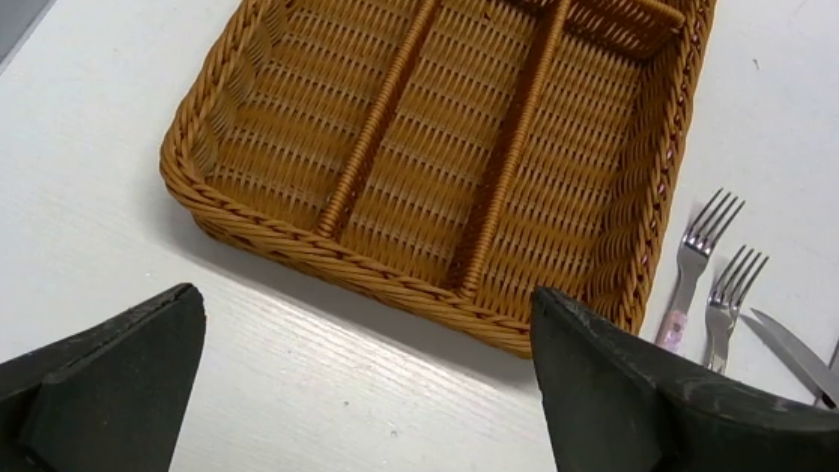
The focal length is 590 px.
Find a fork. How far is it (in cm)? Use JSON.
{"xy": [699, 241], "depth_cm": 43.7}
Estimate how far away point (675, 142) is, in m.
0.387
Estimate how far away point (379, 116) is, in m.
0.350
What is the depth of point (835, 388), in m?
0.423
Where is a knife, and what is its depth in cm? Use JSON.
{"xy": [779, 338], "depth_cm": 42.7}
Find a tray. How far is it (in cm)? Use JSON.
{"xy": [435, 113], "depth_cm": 41.9}
